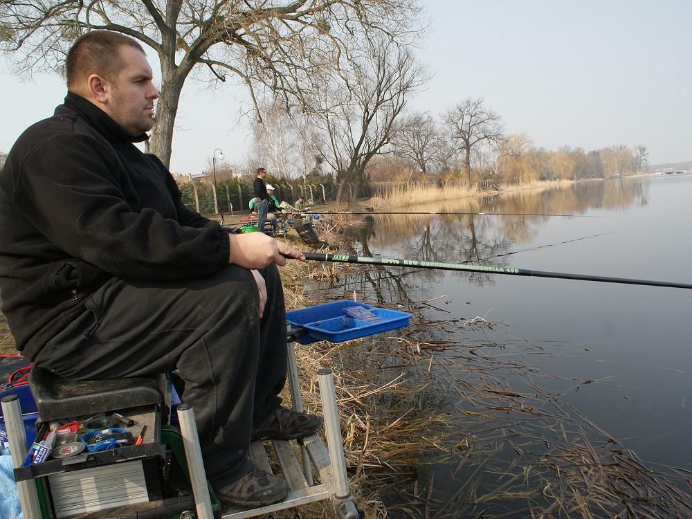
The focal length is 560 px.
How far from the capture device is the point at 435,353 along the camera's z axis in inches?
197

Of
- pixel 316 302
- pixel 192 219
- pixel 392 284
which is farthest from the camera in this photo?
pixel 392 284

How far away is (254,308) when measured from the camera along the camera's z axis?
1669 mm

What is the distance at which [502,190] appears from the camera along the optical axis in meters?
36.8

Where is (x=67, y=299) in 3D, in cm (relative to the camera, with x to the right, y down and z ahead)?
(-81, 12, 162)

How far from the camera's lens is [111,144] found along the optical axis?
1.86 meters

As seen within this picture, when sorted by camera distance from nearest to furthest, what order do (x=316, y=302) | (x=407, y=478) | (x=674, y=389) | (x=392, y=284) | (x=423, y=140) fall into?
(x=407, y=478) → (x=674, y=389) → (x=316, y=302) → (x=392, y=284) → (x=423, y=140)

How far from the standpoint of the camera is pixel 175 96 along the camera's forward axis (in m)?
9.70

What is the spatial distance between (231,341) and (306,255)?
0.72 metres

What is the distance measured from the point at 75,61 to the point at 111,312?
0.85 m

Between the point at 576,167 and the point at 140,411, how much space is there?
6511 cm

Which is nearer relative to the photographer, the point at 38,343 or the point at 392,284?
the point at 38,343

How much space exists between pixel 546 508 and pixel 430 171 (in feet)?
115

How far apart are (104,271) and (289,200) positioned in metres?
29.8

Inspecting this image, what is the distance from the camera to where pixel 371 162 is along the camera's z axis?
1607 inches

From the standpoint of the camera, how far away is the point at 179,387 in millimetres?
2043

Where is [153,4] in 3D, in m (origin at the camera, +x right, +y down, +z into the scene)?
(-3.34, -4.41, 9.72)

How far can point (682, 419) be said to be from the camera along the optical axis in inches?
144

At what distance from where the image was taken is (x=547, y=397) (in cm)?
402

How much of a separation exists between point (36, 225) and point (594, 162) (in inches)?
2824

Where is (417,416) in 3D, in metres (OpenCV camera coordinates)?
(0.48, 1.06, 3.78)

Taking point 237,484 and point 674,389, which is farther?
point 674,389

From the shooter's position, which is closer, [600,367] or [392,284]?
[600,367]
